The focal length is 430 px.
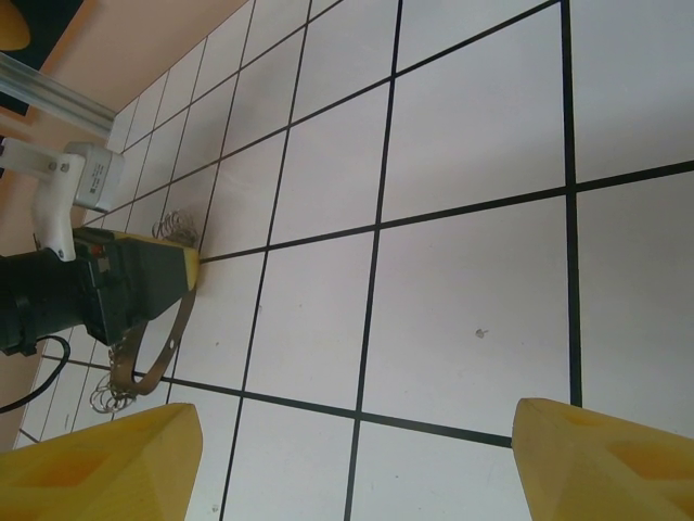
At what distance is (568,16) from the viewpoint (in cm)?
19.5

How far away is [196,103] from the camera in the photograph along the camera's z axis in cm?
48.1

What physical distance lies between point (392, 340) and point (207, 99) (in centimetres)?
37.3

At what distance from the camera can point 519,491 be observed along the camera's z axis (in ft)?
0.506

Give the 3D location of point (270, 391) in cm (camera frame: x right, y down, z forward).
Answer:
(-4.6, 7.7, 26.1)

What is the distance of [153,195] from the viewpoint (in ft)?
1.616

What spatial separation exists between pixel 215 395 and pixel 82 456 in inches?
9.49

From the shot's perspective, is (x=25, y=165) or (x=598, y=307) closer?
(x=598, y=307)

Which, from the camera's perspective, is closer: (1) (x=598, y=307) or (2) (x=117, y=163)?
(1) (x=598, y=307)

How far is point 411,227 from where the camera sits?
0.731ft

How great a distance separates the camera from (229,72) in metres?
0.443

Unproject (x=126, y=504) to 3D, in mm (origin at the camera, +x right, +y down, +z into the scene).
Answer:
(-34, 37, 65)

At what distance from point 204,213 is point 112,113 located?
507mm

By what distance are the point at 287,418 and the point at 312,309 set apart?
0.208ft

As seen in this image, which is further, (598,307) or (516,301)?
(516,301)

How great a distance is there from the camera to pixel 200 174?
420mm

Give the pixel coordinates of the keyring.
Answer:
(167, 350)

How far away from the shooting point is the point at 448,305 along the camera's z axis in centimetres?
19.5
